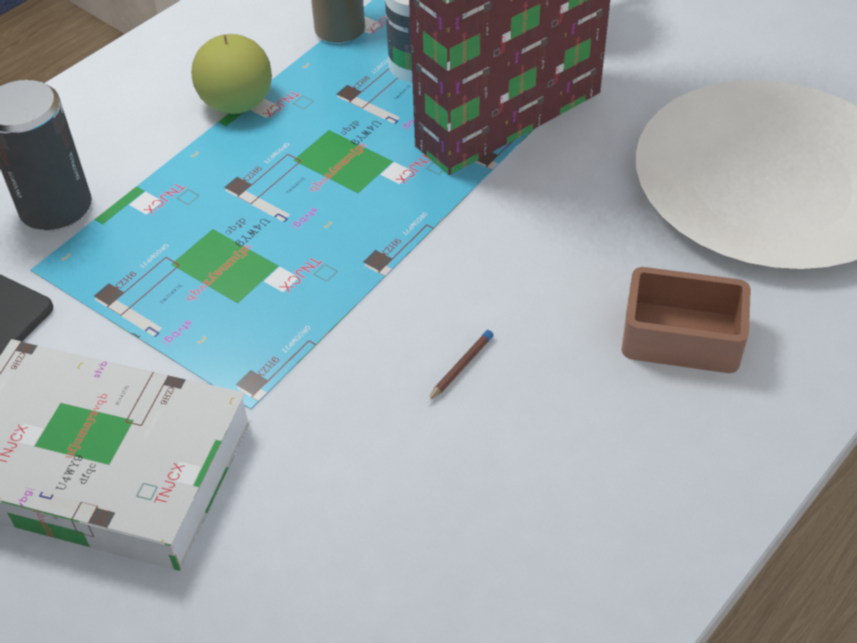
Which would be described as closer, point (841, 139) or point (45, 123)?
point (45, 123)

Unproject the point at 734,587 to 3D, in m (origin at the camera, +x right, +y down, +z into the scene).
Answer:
(0.211, 0.183, 0.828)

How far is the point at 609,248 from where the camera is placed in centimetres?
103.8

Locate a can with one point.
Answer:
(40, 157)

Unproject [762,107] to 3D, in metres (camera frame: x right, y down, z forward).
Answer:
(0.317, -0.203, 1.138)

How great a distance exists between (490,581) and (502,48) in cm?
46.3

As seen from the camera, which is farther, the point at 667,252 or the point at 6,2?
the point at 6,2

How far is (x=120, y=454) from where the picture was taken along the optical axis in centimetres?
86.8

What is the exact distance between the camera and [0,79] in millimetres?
2300

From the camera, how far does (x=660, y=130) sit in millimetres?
1112

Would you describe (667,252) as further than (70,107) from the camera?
No

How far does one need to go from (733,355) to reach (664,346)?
53mm

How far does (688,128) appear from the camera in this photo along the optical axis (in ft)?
3.678

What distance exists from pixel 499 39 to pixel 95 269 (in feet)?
1.308

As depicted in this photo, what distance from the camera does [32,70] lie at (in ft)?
7.598

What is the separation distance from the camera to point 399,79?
1.192m

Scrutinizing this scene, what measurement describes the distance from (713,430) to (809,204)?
0.877 ft

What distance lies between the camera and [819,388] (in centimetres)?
93.6

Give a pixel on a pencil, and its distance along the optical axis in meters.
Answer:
(461,363), 0.950 meters
